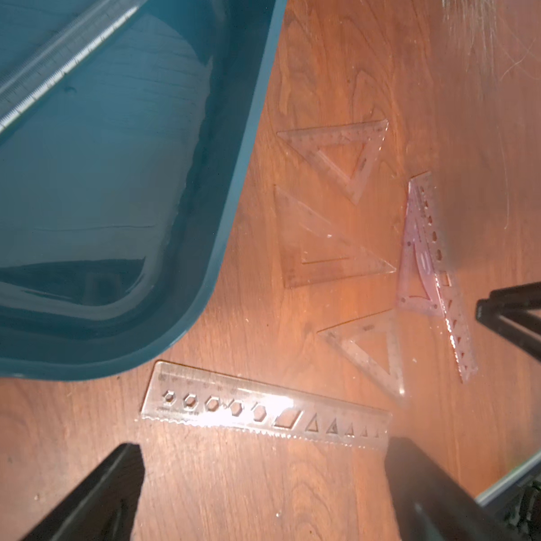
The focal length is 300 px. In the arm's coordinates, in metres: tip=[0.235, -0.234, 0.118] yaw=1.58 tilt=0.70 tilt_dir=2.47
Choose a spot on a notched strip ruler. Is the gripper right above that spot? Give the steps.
Notched strip ruler: pixel (194, 397)
Where the gripper would land: (187, 370)
Offset right in the picture ≈ 0.005 m
Offset up in the picture ≈ -0.016 m
Picture right, in the arm's axes = (cos(yaw), sin(yaw)) = (cos(1.58), sin(1.58)) = (-0.009, 1.000)
Picture up, in the arm's axes = (-sin(yaw), cos(yaw)) = (-1.000, -0.009)
Move = offset right · picture right + offset up · picture up = 0.005 · (-0.009, 1.000) + (-0.016) · (-1.000, -0.009) = (0.016, 0.005) m
New position = tip + move = (0.235, -0.234) + (0.016, 0.005) = (0.251, -0.229) m
Distance to move = √(0.016² + 0.005²) = 0.017 m
Lined up (within 0.02 m)? 0.017 < 0.02, so yes
